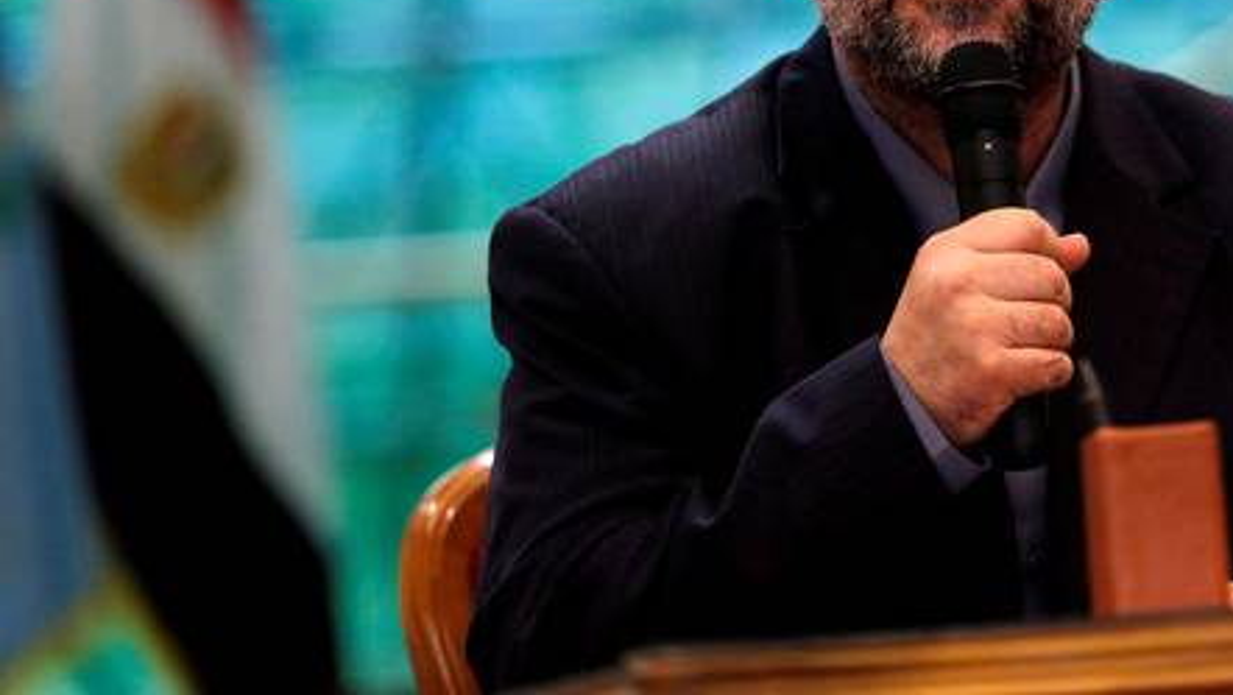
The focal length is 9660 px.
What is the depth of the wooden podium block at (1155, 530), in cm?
408.8
